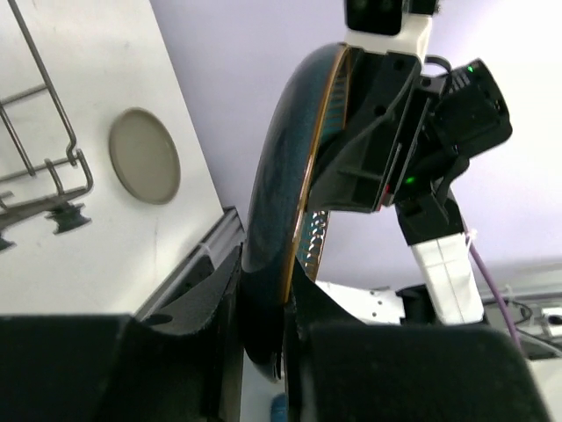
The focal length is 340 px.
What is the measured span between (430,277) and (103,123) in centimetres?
45.1

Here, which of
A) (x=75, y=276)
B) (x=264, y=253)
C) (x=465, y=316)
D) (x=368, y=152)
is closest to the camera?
(x=264, y=253)

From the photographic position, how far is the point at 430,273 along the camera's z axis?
0.399 metres

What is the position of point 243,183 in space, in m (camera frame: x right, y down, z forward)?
(-0.079, -0.066, 0.761)

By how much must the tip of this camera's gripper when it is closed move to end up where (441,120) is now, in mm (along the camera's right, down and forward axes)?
(137, -93, 128)

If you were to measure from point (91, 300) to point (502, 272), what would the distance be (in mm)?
803

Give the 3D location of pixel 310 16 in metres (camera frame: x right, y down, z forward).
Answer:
(0.054, -0.346, 0.599)

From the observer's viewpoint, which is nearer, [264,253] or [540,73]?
[264,253]

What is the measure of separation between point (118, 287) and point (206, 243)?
0.231 metres

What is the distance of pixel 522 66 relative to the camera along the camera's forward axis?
0.575 meters

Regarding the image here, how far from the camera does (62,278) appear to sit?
34.9 cm

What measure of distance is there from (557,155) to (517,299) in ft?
0.982

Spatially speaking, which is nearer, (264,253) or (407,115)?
(264,253)

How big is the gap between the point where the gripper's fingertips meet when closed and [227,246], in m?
0.585

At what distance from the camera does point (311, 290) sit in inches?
3.75

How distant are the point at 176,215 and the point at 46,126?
0.791ft

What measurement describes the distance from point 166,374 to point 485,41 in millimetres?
702

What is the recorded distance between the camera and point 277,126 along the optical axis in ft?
0.358

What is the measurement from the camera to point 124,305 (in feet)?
1.388

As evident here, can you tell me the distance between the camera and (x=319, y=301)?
0.285 feet

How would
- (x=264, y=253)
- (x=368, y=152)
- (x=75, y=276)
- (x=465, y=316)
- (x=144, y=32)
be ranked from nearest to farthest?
(x=264, y=253), (x=368, y=152), (x=75, y=276), (x=465, y=316), (x=144, y=32)

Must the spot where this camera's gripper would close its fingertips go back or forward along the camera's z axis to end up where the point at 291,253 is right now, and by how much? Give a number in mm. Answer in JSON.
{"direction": "back", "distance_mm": 48}

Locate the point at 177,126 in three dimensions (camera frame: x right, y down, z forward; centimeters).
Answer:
(-18.3, -15.6, 61.6)

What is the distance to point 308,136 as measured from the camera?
10.5 centimetres

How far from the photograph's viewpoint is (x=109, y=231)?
0.420 meters

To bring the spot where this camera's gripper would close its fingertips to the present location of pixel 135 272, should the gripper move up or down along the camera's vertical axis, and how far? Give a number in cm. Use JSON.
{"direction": "down", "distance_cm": 6.0}

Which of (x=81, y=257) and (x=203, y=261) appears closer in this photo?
(x=81, y=257)
